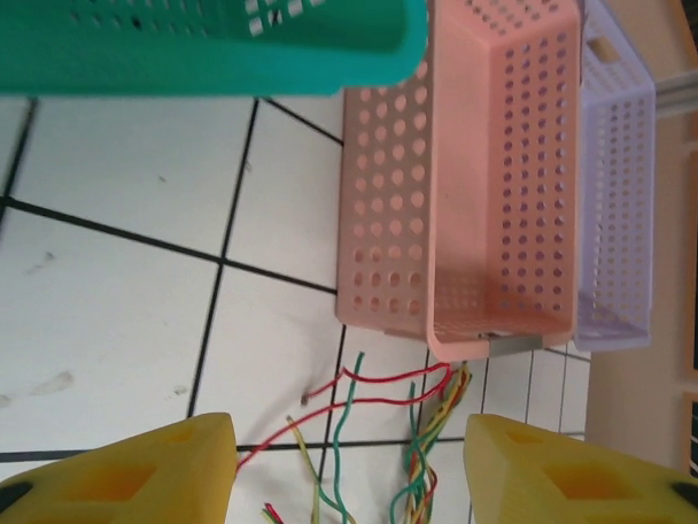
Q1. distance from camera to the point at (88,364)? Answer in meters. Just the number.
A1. 0.200

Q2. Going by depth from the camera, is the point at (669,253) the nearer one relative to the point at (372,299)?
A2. No.

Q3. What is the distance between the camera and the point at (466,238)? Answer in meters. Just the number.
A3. 0.412

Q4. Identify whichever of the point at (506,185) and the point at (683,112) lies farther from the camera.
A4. point at (683,112)

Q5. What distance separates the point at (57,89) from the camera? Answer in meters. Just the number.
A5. 0.105

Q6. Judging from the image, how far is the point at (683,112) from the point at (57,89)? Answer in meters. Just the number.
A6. 0.841

